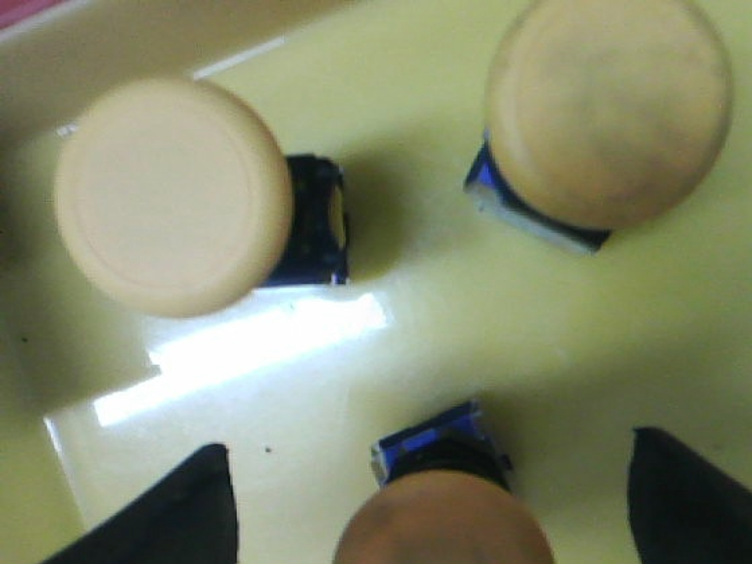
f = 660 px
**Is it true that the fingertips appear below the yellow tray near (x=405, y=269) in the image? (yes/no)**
Yes.

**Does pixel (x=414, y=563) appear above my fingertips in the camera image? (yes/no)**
No.

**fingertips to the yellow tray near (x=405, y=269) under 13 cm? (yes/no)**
Yes.

